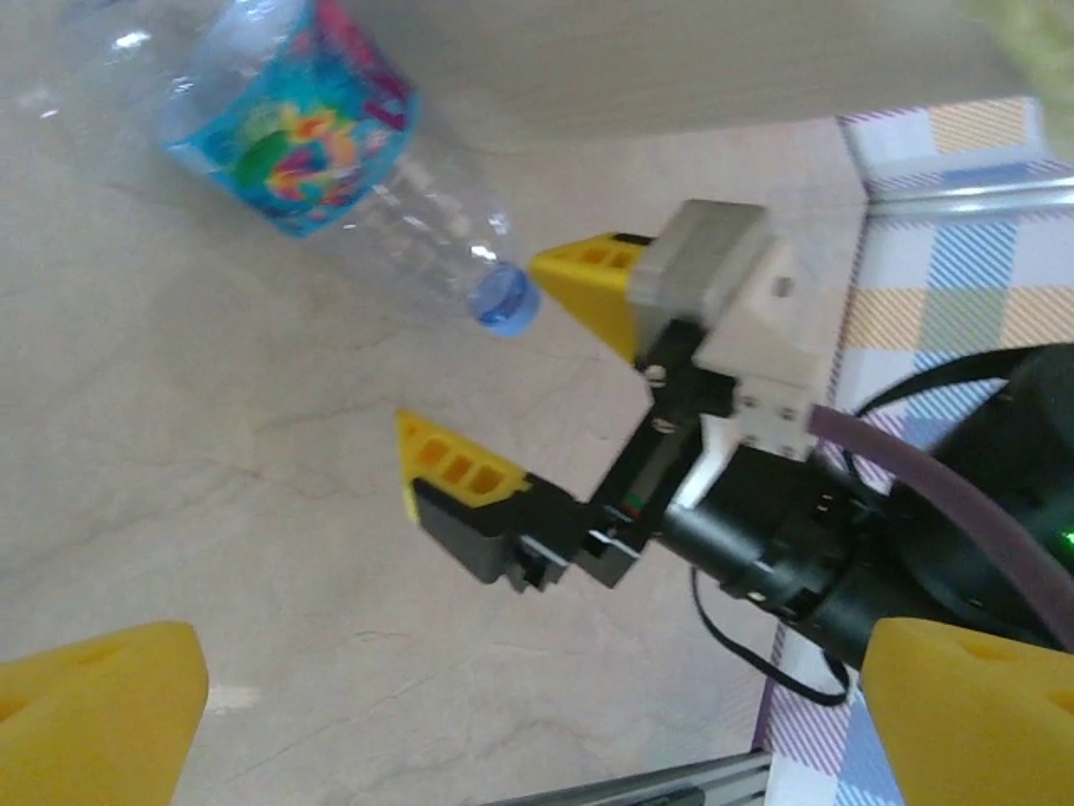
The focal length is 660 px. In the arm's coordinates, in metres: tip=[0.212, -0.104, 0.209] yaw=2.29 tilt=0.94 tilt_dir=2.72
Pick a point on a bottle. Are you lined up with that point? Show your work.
Bottle: pixel (274, 99)
Spot straight below the gripper: (74, 476)
Gap right in the image ≈ 0.035 m
Gap up in the image ≈ 0.111 m
Image right, in the arm's axes = (cos(yaw), sin(yaw)) = (cos(2.29), sin(2.29)) = (-0.659, 0.752)
Image up, in the arm's axes = (-sin(yaw), cos(yaw)) = (-0.752, -0.659)
Move = gap right × image right + gap up × image up = 0.035 × (-0.659, 0.752) + 0.111 × (-0.752, -0.659) = (-0.107, -0.047) m
Target = tip + move = (0.212, -0.104) + (-0.107, -0.047) = (0.105, -0.151) m
Length of the move = √((-0.107)² + (-0.047)²) = 0.117 m
Lined up (within 0.02 m)? 0.117 ≥ 0.02, so no
